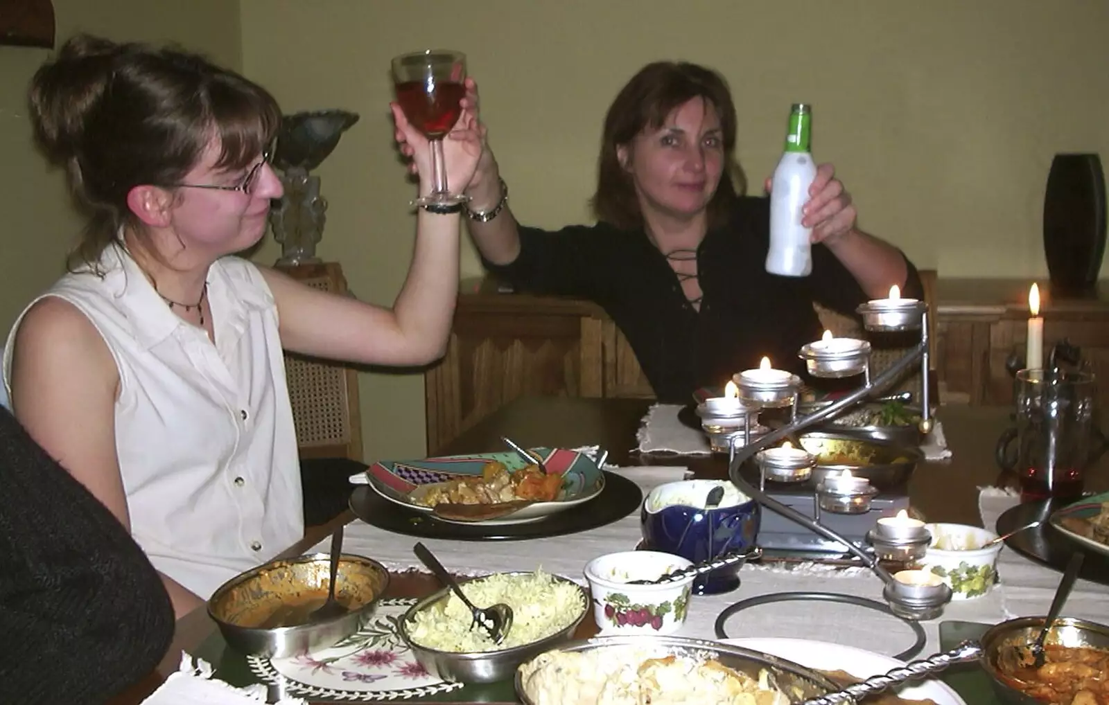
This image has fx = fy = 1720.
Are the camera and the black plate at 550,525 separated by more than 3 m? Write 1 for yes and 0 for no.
0
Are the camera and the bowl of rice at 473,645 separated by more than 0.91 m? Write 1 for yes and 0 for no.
1
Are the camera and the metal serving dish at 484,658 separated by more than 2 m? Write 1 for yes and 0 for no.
0
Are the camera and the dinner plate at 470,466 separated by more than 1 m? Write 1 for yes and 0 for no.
1
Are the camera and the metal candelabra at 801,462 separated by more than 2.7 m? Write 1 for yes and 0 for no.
0
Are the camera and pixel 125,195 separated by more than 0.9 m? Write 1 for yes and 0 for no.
1
